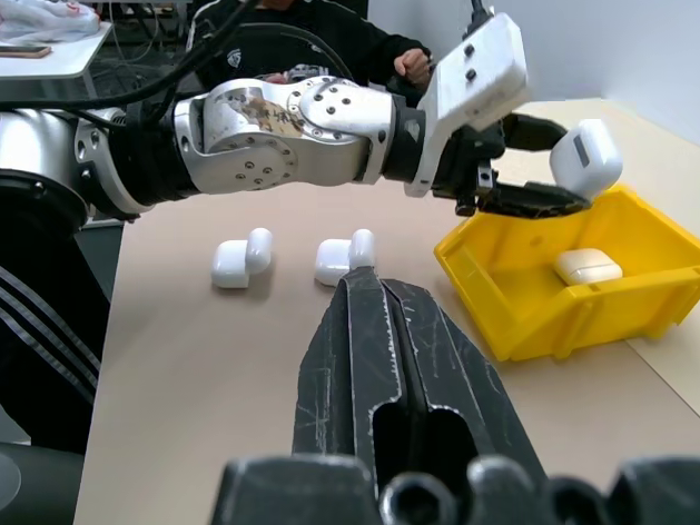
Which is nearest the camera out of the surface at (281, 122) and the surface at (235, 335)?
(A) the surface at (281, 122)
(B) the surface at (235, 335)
A
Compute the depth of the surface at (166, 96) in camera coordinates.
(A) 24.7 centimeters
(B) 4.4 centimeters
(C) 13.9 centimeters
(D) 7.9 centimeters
A
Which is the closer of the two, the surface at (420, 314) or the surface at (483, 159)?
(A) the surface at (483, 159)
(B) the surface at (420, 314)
B
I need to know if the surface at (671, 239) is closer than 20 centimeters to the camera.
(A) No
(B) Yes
A
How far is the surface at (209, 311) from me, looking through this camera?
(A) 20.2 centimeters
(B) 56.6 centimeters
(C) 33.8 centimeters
C
